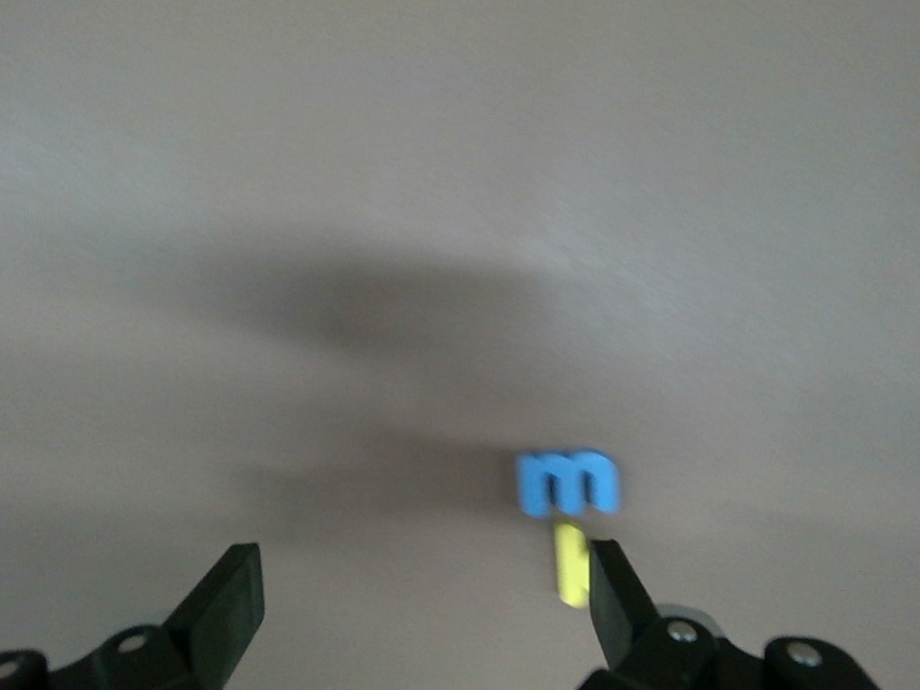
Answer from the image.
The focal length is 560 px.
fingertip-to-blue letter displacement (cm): 5.1 to the right, then 0.2 up, then 5.0 forward
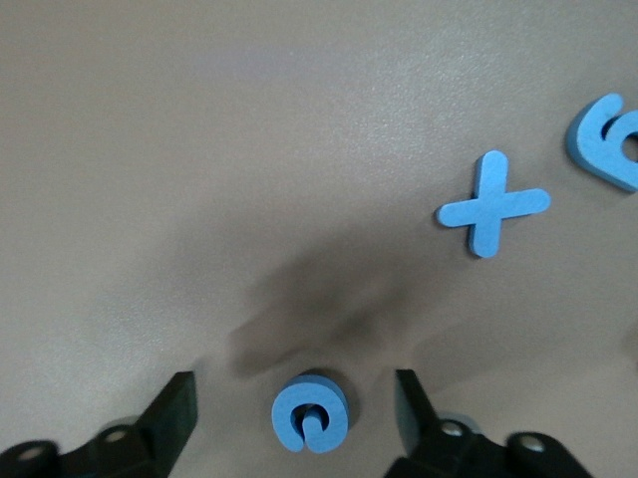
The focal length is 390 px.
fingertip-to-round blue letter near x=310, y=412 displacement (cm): 0.6 to the right, then 1.0 down, then 0.8 back
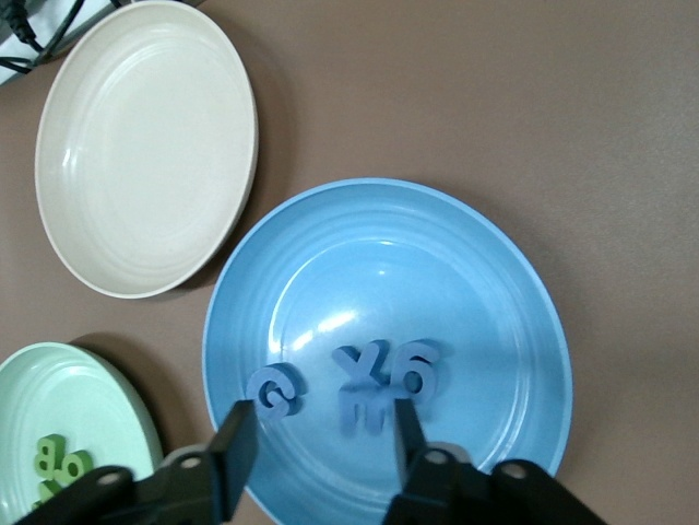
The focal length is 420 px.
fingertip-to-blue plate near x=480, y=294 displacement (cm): 7.6 to the right, then 3.8 up, then 5.3 forward
